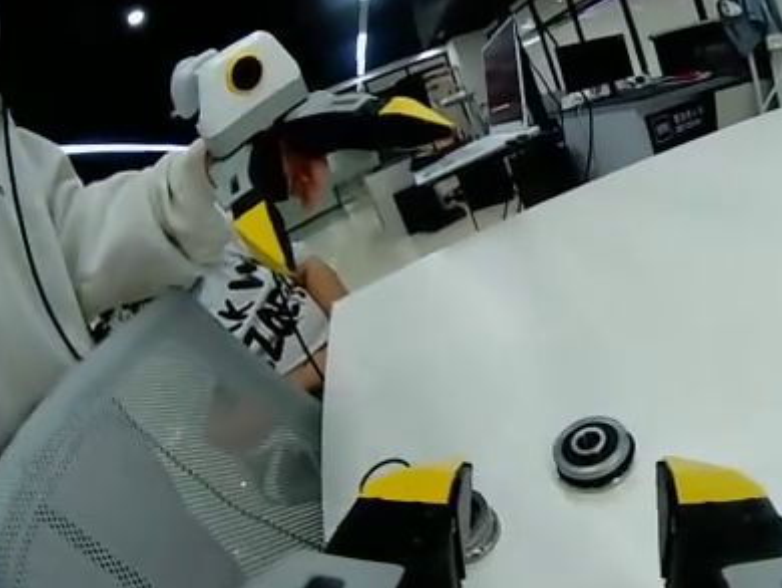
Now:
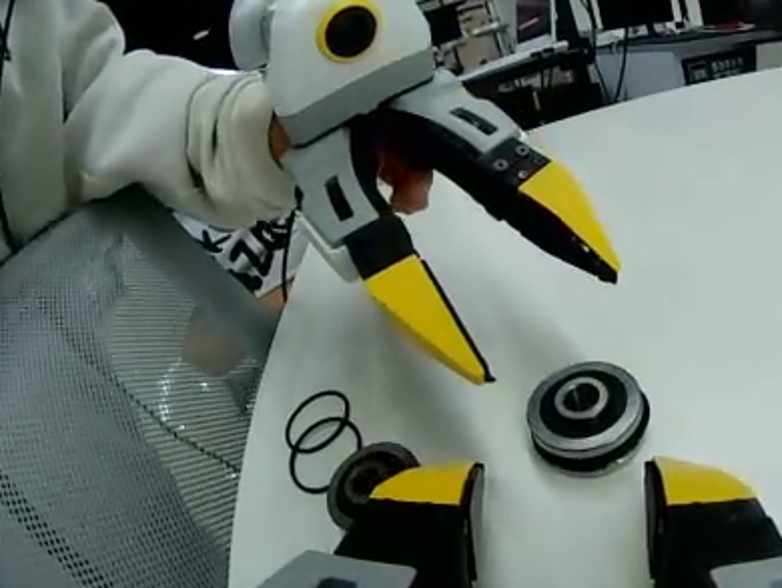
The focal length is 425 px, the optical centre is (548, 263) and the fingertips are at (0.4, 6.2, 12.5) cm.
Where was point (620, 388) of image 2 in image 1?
[614, 433]
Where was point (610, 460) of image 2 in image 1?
[610, 479]
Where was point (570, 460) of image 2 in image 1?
[584, 481]
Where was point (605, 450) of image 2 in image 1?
[606, 472]
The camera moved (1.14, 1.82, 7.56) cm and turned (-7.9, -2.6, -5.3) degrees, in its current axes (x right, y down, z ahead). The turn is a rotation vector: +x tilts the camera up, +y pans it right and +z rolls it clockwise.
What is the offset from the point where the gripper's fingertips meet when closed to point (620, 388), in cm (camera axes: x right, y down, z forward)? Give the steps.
Same point in image 1: (614, 433)
Lens distortion: too large to triangulate
Depth by eye ≈ 14.5 cm
Right of the camera ≈ 2.6 cm
Down from the camera ≈ 4.4 cm
From the fingertips = (right, down, depth) - fingertips = (2.6, 4.4, 14.5) - (0.4, 6.2, 12.5) = (2.2, -1.8, 2.0) cm
If I closed now, would that point be between the fingertips? no
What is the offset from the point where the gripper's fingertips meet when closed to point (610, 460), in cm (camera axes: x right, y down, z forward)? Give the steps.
Same point in image 1: (610, 479)
Lens distortion: too large to triangulate
Depth by eye ≈ 13.2 cm
Right of the camera ≈ 2.1 cm
Down from the camera ≈ 6.7 cm
From the fingertips = (right, down, depth) - fingertips = (2.1, 6.7, 13.2) - (0.4, 6.2, 12.5) = (1.7, 0.5, 0.7) cm
If I closed now, would that point be between the fingertips? maybe
